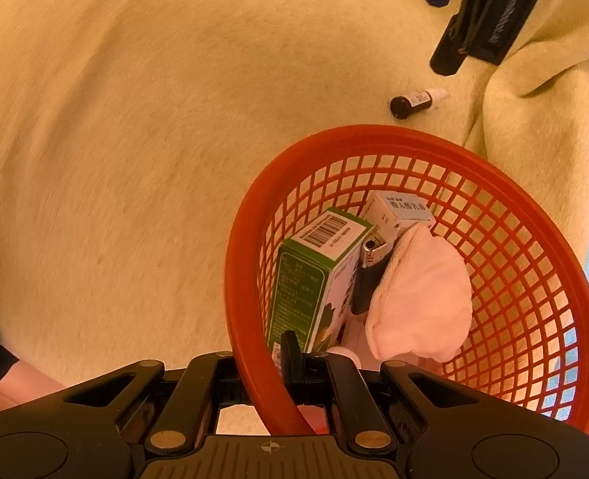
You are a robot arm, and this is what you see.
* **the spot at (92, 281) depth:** 8 inches
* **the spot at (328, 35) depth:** 10 inches
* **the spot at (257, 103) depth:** 9 inches
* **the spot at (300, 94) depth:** 9 inches
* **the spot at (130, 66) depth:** 8 inches
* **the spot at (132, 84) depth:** 8 inches
